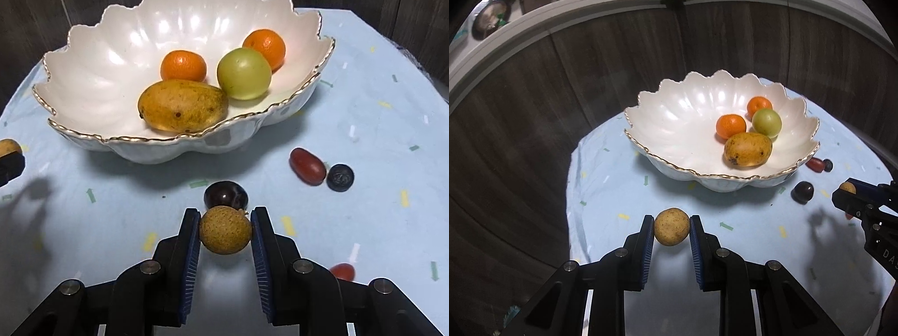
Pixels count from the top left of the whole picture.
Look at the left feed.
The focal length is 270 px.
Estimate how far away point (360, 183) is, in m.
0.187
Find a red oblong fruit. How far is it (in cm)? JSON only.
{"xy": [307, 166], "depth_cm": 19.0}
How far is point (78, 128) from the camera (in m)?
0.194
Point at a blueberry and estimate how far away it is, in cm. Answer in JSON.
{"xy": [340, 177], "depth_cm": 18.3}
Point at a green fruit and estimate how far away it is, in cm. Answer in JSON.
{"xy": [243, 74], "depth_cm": 21.8}
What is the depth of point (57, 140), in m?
0.239
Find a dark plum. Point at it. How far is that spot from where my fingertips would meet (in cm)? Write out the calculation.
Where the fingertips would meet: at (226, 219), depth ≈ 12.9 cm
Dark plum: at (225, 193), depth ≈ 16.8 cm
Ahead = object depth − fingertip depth = 16.8 − 12.9 = 3.9 cm
Right of the fingertips ≈ 0.0 cm
Down from the fingertips ≈ -0.6 cm
Total distance = √(ahead² + right² + down²) = √(3.9² + 0.0² + (-0.6)²) = 3.9 cm
